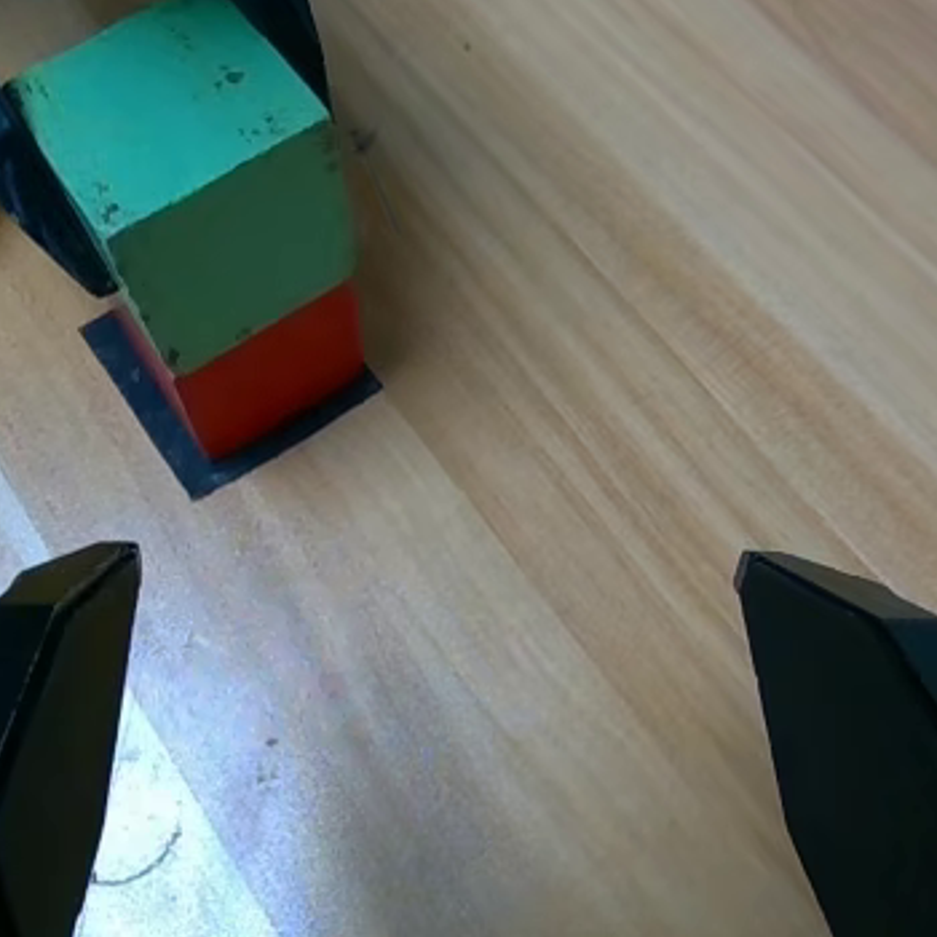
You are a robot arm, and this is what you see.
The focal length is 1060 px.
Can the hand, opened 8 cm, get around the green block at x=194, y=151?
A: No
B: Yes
B
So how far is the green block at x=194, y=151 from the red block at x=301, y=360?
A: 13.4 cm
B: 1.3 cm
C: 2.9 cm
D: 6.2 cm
D
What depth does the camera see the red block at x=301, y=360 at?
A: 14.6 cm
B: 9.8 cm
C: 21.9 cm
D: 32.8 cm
C
